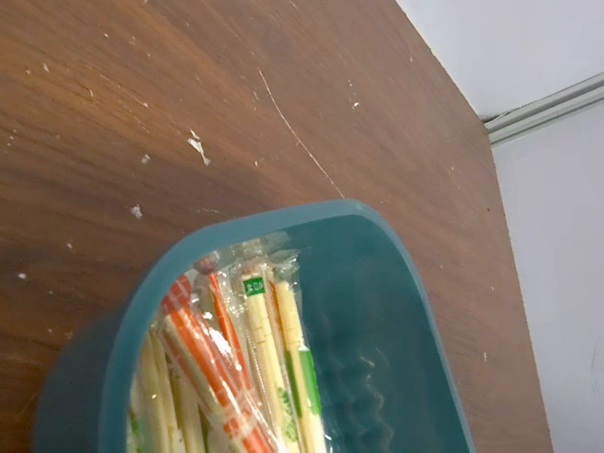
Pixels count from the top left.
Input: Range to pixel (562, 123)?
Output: About 80.0 centimetres
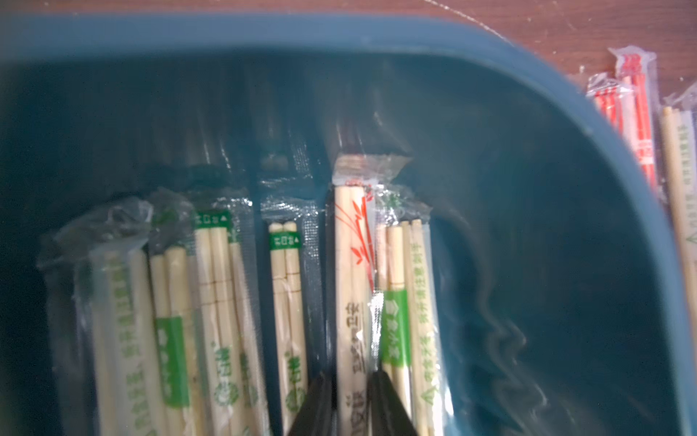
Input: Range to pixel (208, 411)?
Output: About 7.7 centimetres
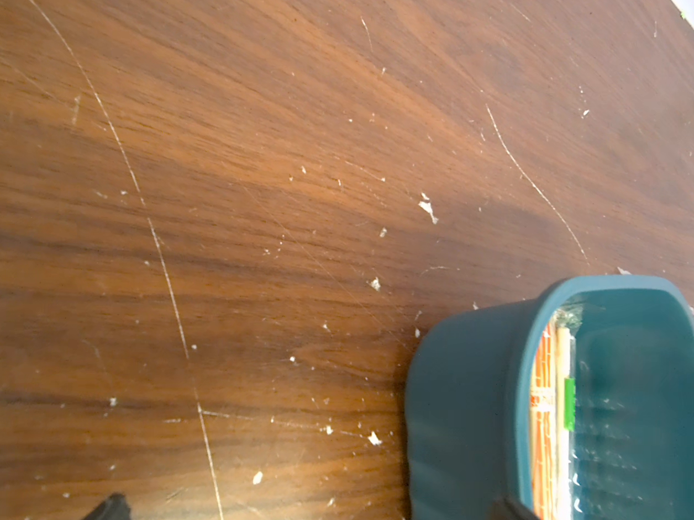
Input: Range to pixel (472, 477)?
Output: About 12.9 centimetres
